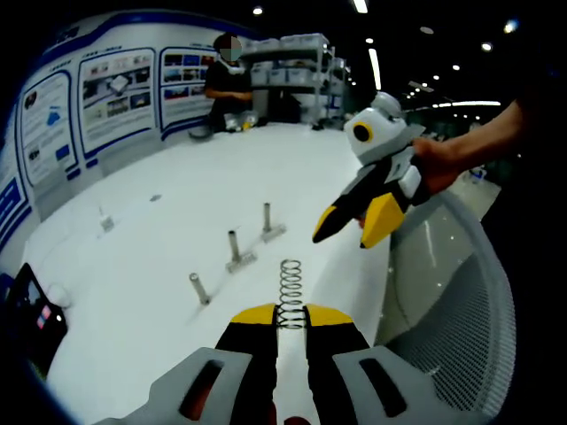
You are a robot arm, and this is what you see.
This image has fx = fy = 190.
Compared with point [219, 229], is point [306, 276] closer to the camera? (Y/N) Y
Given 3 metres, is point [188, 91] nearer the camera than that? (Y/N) Y
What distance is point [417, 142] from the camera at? 0.180 metres from the camera.
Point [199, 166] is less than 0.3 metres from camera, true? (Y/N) N
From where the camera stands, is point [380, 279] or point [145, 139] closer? It's point [380, 279].
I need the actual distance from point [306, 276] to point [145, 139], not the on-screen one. roughly 1.133 metres
